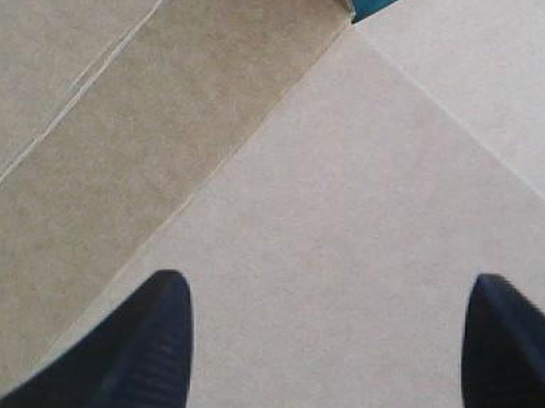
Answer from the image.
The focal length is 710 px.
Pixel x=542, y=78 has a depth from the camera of 29.3 cm.
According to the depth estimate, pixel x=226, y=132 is 34.4 cm from the camera.
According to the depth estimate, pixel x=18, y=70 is 39.1 cm from the camera.
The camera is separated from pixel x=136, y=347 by 9.6 cm.
